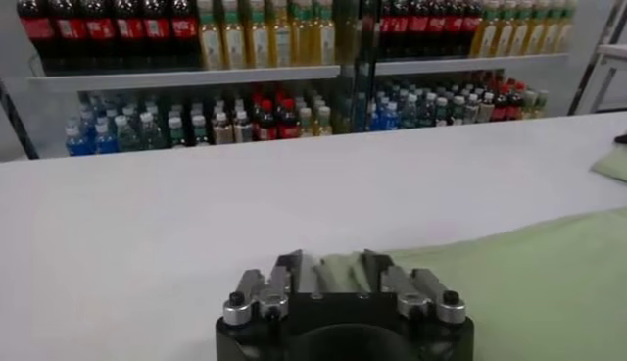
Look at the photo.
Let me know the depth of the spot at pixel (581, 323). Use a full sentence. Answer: Along the camera's viewing axis, the spot at pixel (581, 323) is 0.199 meters out.
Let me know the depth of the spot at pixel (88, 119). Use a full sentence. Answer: Along the camera's viewing axis, the spot at pixel (88, 119) is 1.048 meters out.
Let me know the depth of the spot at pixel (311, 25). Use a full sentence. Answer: Along the camera's viewing axis, the spot at pixel (311, 25) is 1.011 meters out.
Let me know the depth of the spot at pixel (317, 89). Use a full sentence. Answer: Along the camera's viewing axis, the spot at pixel (317, 89) is 1.294 meters out.
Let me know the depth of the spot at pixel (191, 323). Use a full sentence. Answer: Along the camera's viewing axis, the spot at pixel (191, 323) is 0.191 meters out.
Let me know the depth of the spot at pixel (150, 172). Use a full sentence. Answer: Along the camera's viewing axis, the spot at pixel (150, 172) is 0.329 meters out.
